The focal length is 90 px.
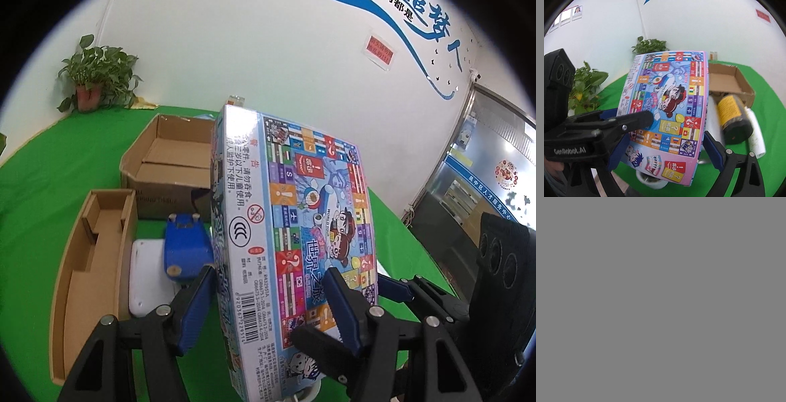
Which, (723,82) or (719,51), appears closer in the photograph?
(723,82)

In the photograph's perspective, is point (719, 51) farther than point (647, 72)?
Yes

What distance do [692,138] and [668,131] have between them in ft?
0.09

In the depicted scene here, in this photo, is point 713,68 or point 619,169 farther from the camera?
point 713,68

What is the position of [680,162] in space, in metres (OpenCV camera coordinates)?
(0.016, 0.062, 0.088)

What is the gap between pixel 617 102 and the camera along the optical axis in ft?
1.66

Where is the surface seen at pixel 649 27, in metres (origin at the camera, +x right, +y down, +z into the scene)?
(-0.234, -1.114, 0.983)

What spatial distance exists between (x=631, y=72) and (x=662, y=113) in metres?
0.09

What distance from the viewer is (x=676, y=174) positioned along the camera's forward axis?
85 mm

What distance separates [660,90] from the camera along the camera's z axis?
116 millimetres

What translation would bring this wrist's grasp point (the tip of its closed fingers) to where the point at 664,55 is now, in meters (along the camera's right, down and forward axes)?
(-0.004, -0.112, 0.001)

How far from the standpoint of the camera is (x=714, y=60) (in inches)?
34.02

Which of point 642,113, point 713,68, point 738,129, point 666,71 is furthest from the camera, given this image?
point 713,68

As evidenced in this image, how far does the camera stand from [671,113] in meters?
0.10

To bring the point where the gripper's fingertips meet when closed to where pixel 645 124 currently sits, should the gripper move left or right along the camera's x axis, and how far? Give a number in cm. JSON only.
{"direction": "left", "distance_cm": 2.4}

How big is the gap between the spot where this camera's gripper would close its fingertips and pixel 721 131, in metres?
0.13

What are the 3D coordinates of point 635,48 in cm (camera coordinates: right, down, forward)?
(-40.7, -75.5, 103.3)

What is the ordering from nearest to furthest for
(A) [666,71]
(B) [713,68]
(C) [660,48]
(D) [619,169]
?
(A) [666,71] → (D) [619,169] → (B) [713,68] → (C) [660,48]

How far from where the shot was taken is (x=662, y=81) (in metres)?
0.12

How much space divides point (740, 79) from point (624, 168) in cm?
66.1

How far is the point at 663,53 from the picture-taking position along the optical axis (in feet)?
0.43

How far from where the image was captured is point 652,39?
1022 millimetres

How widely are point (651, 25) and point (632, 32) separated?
11.72 inches

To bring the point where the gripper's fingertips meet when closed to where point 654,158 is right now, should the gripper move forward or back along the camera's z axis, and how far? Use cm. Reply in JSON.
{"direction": "back", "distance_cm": 3.1}

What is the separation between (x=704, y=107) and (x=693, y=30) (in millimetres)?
1151

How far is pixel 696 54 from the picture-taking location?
11.4cm
